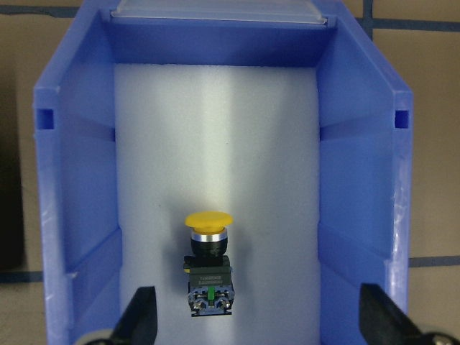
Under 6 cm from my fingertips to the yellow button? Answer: nope
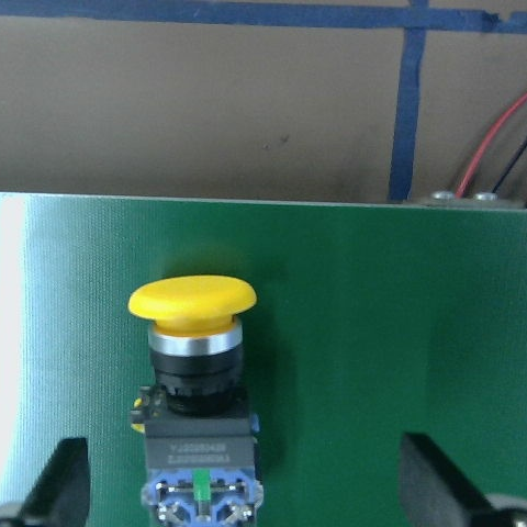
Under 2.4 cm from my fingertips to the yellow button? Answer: nope
